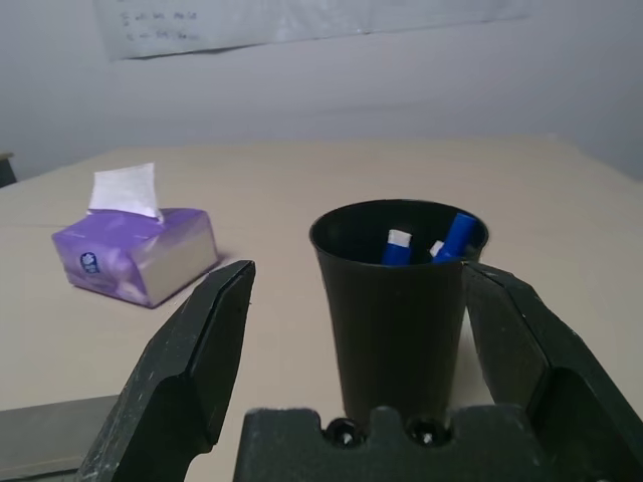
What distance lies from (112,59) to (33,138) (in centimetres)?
56.2

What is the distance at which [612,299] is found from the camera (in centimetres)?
31.6

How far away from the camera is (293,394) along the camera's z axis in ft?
0.810

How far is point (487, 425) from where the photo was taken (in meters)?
0.062

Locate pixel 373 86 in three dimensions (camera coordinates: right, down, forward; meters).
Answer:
(0.198, -0.506, 1.330)

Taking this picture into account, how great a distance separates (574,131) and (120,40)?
1.607 meters

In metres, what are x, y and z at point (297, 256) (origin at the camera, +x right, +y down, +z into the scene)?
(-0.018, 0.020, 0.433)

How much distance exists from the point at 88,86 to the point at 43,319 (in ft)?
4.894

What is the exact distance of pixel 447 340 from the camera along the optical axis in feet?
0.605

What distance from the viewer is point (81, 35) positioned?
56.74 inches

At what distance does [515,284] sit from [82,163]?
3.901ft

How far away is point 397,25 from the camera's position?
48.49 inches

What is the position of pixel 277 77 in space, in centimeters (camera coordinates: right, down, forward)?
(-12.6, -55.3, 137.1)

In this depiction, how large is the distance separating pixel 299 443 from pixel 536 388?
0.051m

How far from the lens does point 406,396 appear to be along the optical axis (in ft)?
0.626

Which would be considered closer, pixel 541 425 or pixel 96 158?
pixel 541 425

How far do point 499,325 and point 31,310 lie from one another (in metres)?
0.410

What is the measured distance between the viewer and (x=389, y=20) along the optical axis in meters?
1.230

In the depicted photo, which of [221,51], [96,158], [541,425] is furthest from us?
[221,51]

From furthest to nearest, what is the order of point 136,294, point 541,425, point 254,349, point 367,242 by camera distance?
1. point 136,294
2. point 254,349
3. point 367,242
4. point 541,425

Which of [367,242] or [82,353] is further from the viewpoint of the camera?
[82,353]

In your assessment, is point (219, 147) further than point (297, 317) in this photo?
Yes

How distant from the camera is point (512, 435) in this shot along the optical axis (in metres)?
0.060
